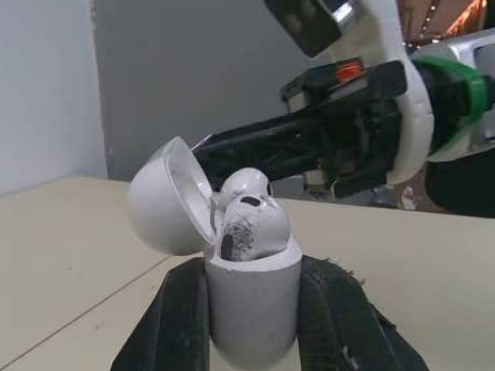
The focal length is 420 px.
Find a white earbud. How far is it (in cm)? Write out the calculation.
Position in the image: (249, 181)
Edges: (215, 195), (267, 178)
Span in the image = sqrt((267 - 215)^2 + (195 - 178)^2) = 55 px
Actual span: about 1.3 cm
Distance from the camera = focal length * actual span / span in the image = 420 * 1.3 / 55 = 9.9 cm
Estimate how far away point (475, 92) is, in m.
0.190
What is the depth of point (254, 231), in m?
0.082
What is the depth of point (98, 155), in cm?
89.0
